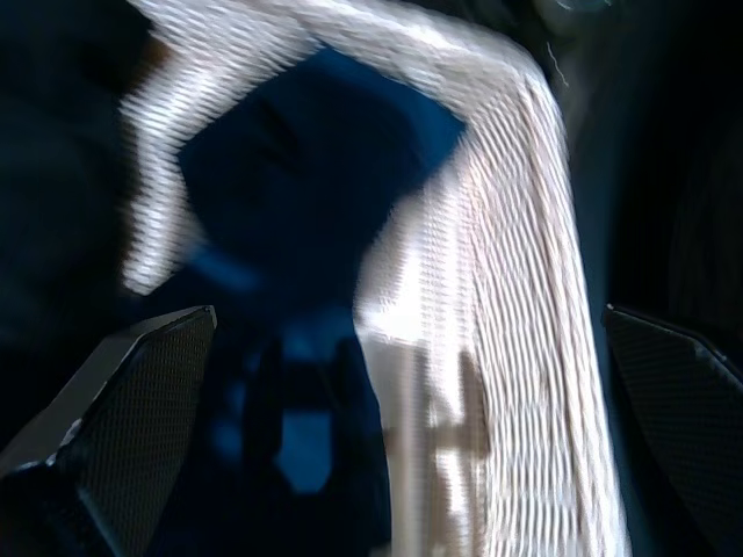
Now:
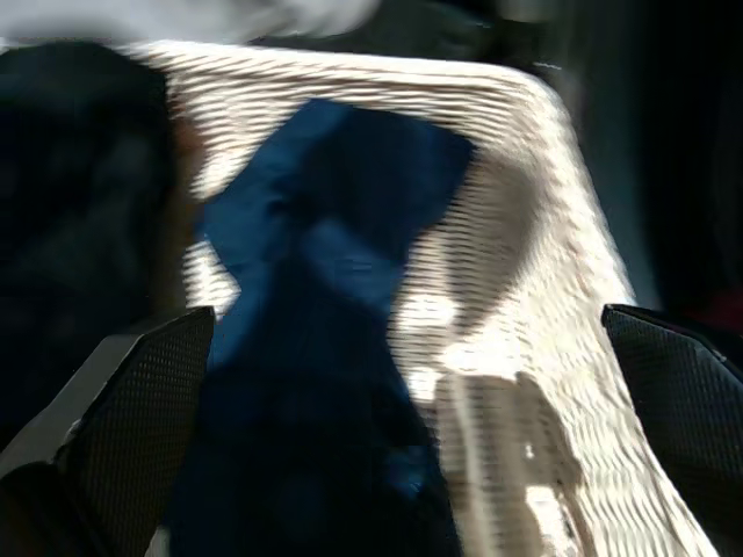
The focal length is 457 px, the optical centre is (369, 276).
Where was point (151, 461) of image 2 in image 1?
on the gripper
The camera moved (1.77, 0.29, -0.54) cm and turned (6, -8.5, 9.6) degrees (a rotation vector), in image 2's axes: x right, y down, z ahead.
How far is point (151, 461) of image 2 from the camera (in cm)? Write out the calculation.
In image 1: it moves with the camera, so can't triangulate
Depth by eye ≈ 7.8 cm
